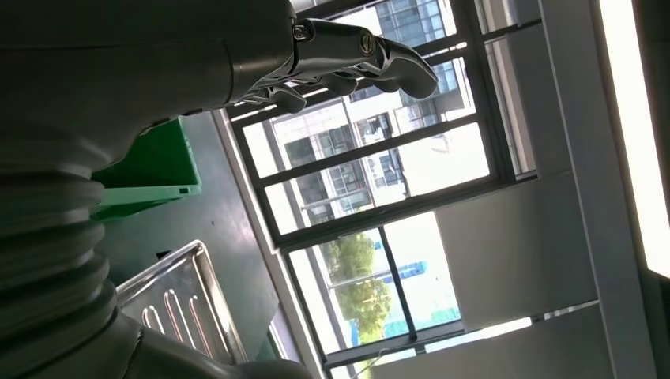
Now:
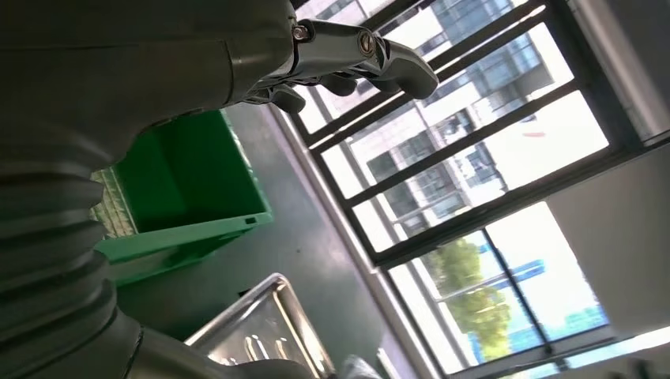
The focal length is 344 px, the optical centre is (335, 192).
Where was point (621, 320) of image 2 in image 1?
[470, 316]
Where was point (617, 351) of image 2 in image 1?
[463, 340]
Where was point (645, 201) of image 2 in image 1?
[505, 224]
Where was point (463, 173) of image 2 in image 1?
[373, 172]
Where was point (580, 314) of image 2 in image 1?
[444, 312]
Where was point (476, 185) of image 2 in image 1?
[383, 186]
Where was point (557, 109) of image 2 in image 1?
[461, 134]
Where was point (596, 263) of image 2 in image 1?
[463, 269]
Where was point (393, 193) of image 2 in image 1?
[306, 180]
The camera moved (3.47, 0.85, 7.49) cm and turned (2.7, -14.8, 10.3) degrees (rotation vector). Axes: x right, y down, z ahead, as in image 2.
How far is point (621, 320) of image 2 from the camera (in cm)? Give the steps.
In image 1: (470, 316)
Lens distortion: small
With the camera's turn undone = (470, 316) rotated by (-2.7, 14.8, -10.3) degrees = (618, 317)
Parallax in x = 618 - 621 = -3 px, too small to triangulate
Estimated depth ≈ 215.3 cm
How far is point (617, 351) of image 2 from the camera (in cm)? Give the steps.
In image 1: (463, 340)
Lens distortion: small
With the camera's turn undone = (463, 340) rotated by (-2.7, 14.8, -10.3) degrees = (615, 346)
Parallax in y = 346 - 351 = -5 px, too small to triangulate
Estimated depth ≈ 217.0 cm
